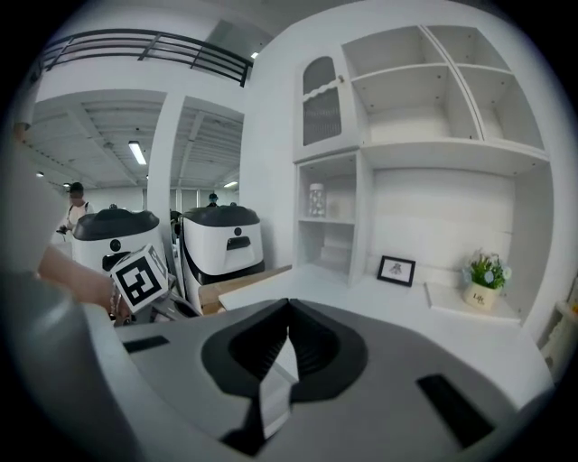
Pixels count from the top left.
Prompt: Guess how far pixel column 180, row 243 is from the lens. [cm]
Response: 82.4 cm

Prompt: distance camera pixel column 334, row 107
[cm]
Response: 40.6 cm

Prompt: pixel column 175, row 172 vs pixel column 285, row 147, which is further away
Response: pixel column 175, row 172

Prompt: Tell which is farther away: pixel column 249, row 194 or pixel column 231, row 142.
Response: pixel column 231, row 142

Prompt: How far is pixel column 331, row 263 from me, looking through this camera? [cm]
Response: 71.3 cm

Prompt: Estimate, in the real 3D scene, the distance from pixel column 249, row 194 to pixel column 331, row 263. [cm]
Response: 110.7 cm

